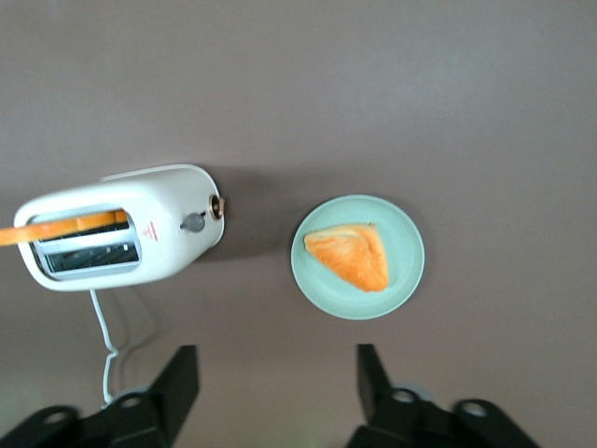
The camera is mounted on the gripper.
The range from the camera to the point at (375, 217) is 54 centimeters.
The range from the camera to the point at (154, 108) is 55 centimeters.
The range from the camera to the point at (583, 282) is 53 centimeters.
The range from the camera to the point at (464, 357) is 59 centimeters.
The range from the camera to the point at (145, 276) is 44 centimeters.
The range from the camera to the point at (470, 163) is 51 centimeters.
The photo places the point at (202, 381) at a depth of 67 centimeters.
